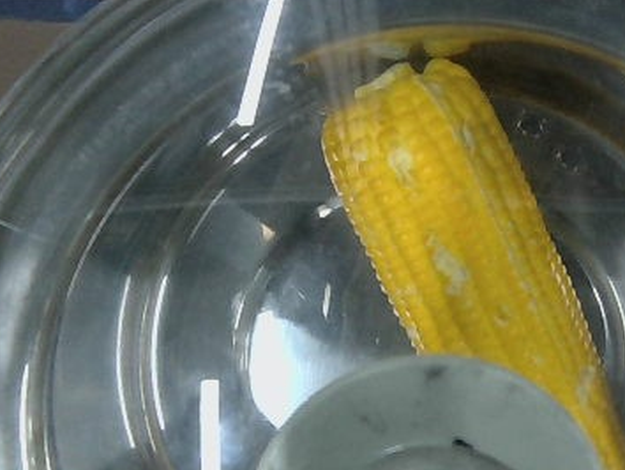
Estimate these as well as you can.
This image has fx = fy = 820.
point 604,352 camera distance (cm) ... 27
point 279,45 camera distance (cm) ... 20
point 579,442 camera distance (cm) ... 15
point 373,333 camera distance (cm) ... 29
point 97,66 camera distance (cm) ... 19
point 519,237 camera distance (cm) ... 22
